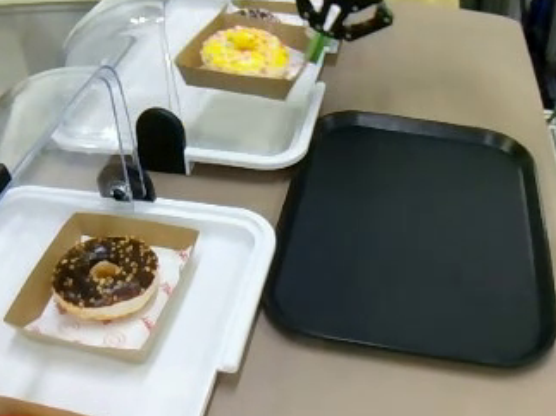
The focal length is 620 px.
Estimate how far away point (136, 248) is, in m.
0.548
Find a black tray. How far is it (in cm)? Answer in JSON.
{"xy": [415, 251], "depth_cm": 57.5}
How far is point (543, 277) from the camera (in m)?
0.539
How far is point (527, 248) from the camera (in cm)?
57.3
